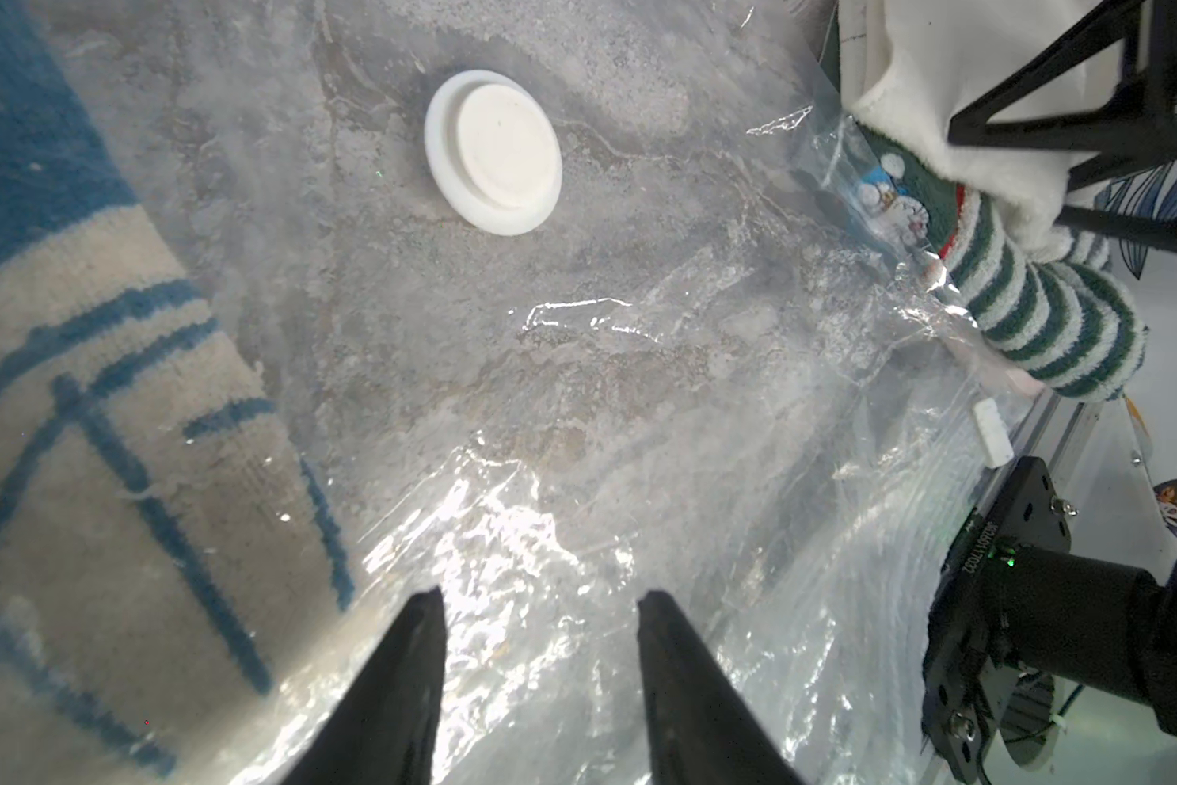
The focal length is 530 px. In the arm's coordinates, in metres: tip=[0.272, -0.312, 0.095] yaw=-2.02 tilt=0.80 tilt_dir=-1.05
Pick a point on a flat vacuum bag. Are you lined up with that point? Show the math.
Flat vacuum bag: pixel (536, 516)
Where the gripper would land if it went straight down: (414, 542)
Gap right in the picture ≈ 0.043 m
Gap up in the picture ≈ 0.004 m
Picture right, in the arm's axes = (cos(yaw), sin(yaw)) = (cos(-2.02), sin(-2.02)) = (-0.434, -0.901)
Picture up, in the arm's axes = (-sin(yaw), cos(yaw)) = (0.901, -0.434)
Move = gap right × picture right + gap up × picture up = 0.043 × (-0.434, -0.901) + 0.004 × (0.901, -0.434) = (-0.015, -0.040) m
Goal = tip + move = (0.272, -0.312) + (-0.015, -0.040) = (0.257, -0.352) m
Length of the move = √((-0.015)² + (-0.040)²) = 0.043 m
Lined up (within 0.02 m)? 0.043 ≥ 0.02, so no
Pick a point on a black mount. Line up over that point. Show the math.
Black mount: pixel (1020, 523)
Where the gripper would land if it went straight down: (414, 542)
Gap right in the picture ≈ 0.398 m
Gap up in the picture ≈ -0.030 m, after correcting for the viewing angle (in raw pixels, the point is above the landing spot)
Picture right, in the arm's axes = (cos(yaw), sin(yaw)) = (cos(-2.02), sin(-2.02)) = (-0.434, -0.901)
Picture up, in the arm's axes = (-sin(yaw), cos(yaw)) = (0.901, -0.434)
Move = gap right × picture right + gap up × picture up = 0.398 × (-0.434, -0.901) + (-0.030) × (0.901, -0.434) = (-0.200, -0.346) m
Goal = tip + move = (0.272, -0.312) + (-0.200, -0.346) = (0.072, -0.658) m
Length of the move = √((-0.200)² + (-0.346)²) = 0.400 m
Already lined up (within 0.02 m)? 0.400 ≥ 0.02, so no
